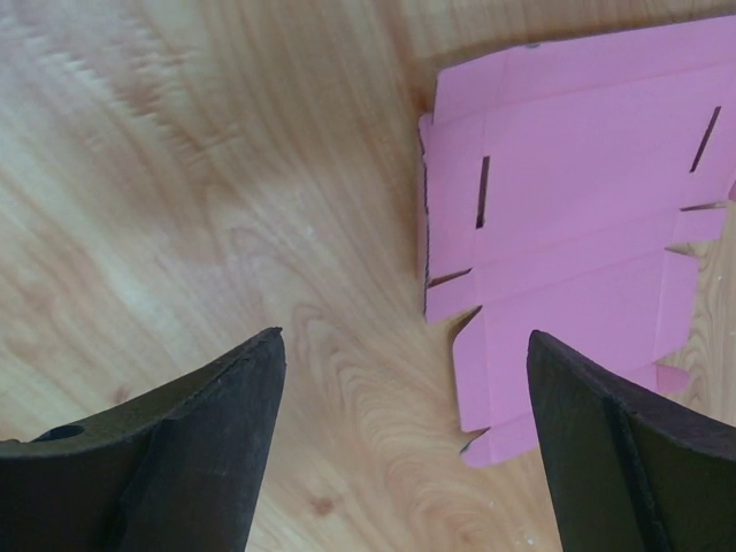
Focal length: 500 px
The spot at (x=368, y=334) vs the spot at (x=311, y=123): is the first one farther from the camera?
Yep.
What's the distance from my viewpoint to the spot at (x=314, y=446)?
About 0.255 m.
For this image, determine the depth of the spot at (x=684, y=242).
About 0.269 m.
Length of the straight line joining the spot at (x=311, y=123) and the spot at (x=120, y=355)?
About 0.116 m.
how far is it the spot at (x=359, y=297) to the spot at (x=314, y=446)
About 0.088 m.
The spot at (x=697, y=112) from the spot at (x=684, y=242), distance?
About 0.078 m.
